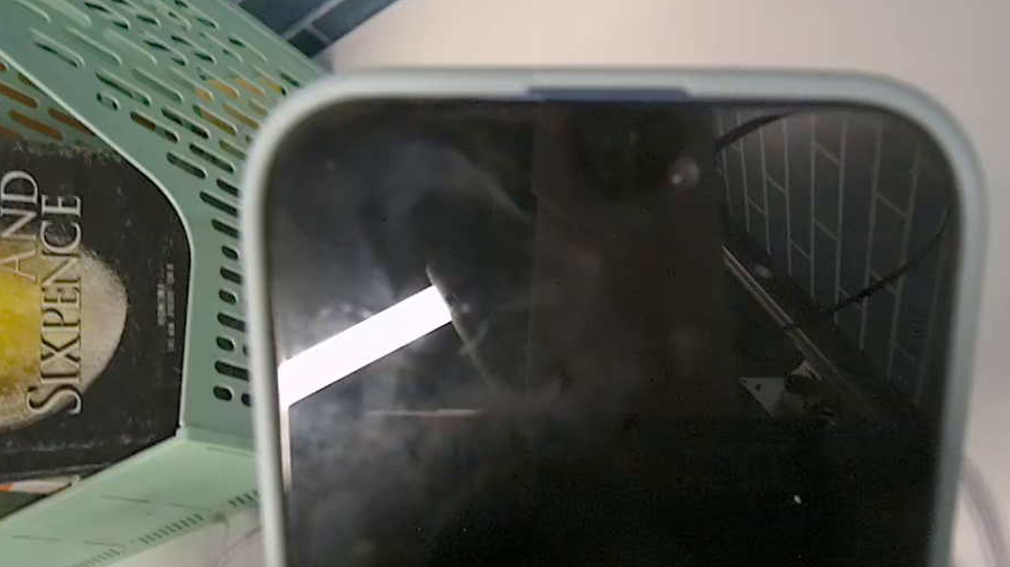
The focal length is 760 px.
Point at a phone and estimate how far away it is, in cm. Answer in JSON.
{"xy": [474, 340], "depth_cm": 7.9}
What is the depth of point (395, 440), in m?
0.080
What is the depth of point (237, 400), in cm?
36.4
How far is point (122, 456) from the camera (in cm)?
36.4
